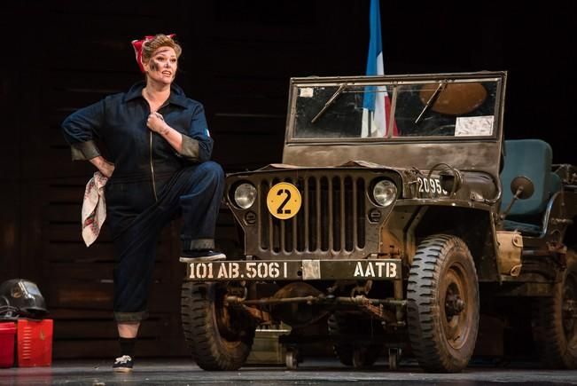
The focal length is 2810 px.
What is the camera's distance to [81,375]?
14.8m

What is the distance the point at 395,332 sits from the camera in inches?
594

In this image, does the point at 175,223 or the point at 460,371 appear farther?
the point at 175,223

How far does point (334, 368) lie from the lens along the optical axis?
17.2 m

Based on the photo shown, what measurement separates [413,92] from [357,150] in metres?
0.54

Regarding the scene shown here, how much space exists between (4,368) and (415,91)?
339 centimetres

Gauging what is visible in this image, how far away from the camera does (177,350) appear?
79.2ft

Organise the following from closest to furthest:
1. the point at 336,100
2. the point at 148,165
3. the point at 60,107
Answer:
the point at 148,165
the point at 336,100
the point at 60,107

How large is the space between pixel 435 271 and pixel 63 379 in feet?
6.48

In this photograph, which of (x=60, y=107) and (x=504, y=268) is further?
(x=60, y=107)

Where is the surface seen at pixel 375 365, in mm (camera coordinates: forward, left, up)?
(19264, -595, -1178)

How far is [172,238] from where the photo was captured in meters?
24.4

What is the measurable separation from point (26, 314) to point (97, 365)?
1124mm

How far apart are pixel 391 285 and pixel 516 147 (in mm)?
3543

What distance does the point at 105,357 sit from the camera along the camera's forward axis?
23.8 metres

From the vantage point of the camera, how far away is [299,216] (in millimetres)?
15047

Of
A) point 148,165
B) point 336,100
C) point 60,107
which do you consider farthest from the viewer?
point 60,107

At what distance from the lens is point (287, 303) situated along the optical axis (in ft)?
49.7

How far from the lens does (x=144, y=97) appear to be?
14776mm

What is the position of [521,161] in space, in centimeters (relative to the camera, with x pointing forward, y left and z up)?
(1917, -159, 22)

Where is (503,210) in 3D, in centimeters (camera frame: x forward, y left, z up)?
(1812, -139, -11)

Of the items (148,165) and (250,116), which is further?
(250,116)

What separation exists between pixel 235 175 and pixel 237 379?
2.19 m
